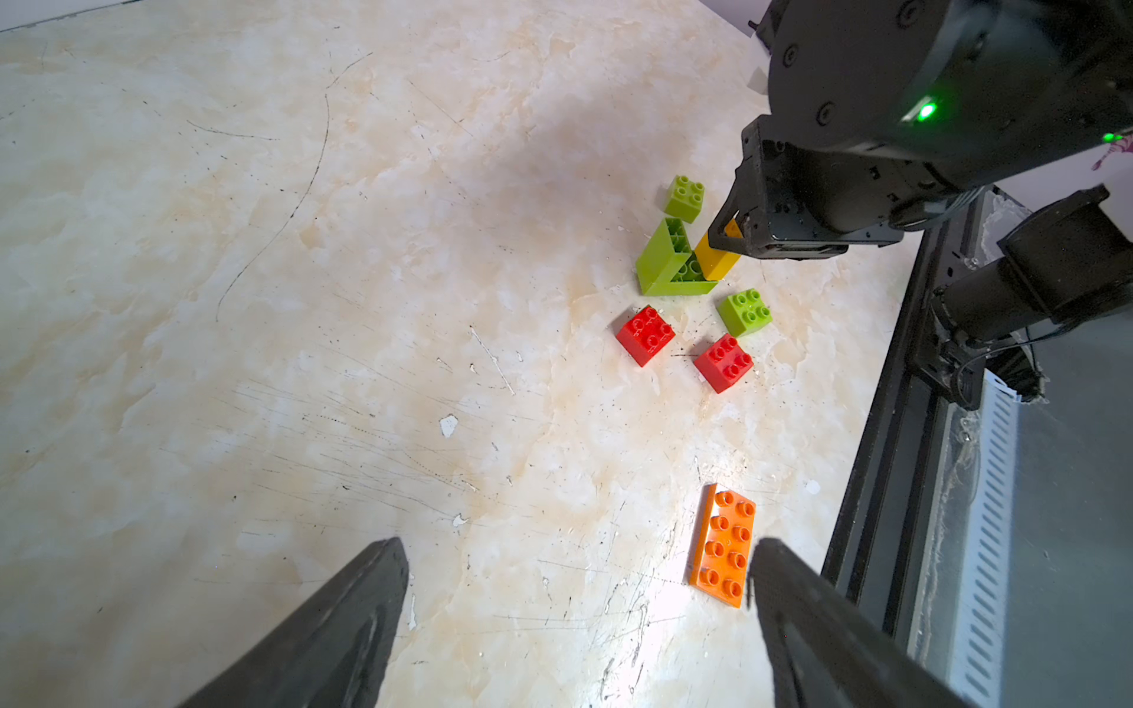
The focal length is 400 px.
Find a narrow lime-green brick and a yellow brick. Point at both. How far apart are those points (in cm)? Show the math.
Narrow lime-green brick: at (745, 315), depth: about 33.1 cm
Yellow brick: at (717, 261), depth: about 31.3 cm
Offset across the image: about 4.9 cm
Depth offset = 33.1 - 31.3 = 1.8 cm
Total distance = sqrt(offset across the image^2 + depth offset^2) = sqrt(4.9^2 + 1.8^2) = 5.2 cm
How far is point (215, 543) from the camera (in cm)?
20.7
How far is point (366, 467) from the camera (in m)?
0.237
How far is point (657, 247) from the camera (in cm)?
31.1
